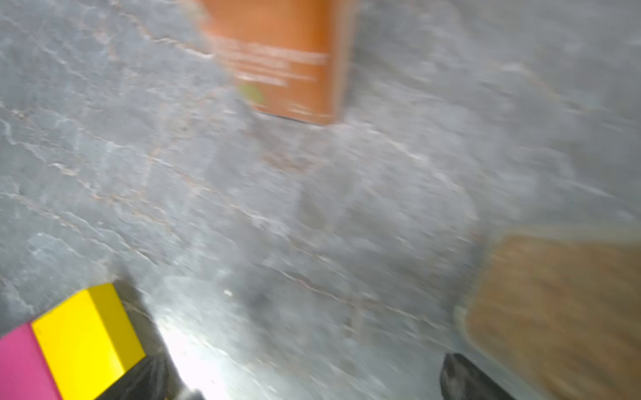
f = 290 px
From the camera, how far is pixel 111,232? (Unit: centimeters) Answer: approximately 13.2 centimeters
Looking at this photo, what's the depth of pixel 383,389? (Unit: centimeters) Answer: approximately 12.3 centimeters
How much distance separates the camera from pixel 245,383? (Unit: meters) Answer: approximately 0.125 meters
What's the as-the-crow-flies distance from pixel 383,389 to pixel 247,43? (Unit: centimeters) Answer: approximately 13.1 centimeters
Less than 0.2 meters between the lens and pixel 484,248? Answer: yes
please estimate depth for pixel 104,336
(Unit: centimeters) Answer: approximately 11.3 centimeters
